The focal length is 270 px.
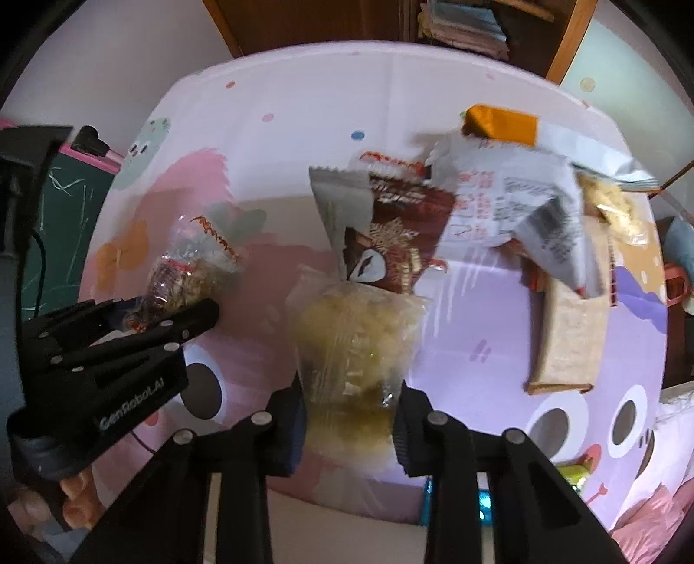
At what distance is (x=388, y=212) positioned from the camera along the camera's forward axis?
0.301ft

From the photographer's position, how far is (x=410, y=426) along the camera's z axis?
0.263 ft

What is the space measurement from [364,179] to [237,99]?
0.771 feet

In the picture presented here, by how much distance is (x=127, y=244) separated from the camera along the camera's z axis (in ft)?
0.621

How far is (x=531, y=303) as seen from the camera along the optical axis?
0.453 ft

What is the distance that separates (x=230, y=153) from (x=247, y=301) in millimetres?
132

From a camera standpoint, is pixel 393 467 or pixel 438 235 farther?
pixel 393 467

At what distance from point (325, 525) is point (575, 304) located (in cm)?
20.8

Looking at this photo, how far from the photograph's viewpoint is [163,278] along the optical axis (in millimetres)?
137

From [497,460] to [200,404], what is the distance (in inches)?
7.00

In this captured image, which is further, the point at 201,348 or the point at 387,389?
the point at 201,348

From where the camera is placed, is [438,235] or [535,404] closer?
[438,235]

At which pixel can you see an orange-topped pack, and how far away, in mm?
[499,122], 99 mm

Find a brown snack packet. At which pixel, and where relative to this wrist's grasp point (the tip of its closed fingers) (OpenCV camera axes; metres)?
(391, 234), offset (0.015, -0.061, -0.030)

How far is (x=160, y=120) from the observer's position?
220 millimetres

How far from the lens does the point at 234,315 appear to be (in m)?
0.161

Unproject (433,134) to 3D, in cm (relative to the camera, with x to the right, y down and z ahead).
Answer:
(6.5, -12.4, 16.5)

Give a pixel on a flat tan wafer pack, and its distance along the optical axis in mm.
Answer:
[568,339], 116 mm

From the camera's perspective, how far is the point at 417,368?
0.466 feet

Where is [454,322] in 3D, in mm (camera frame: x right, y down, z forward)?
(61, 13, 143)
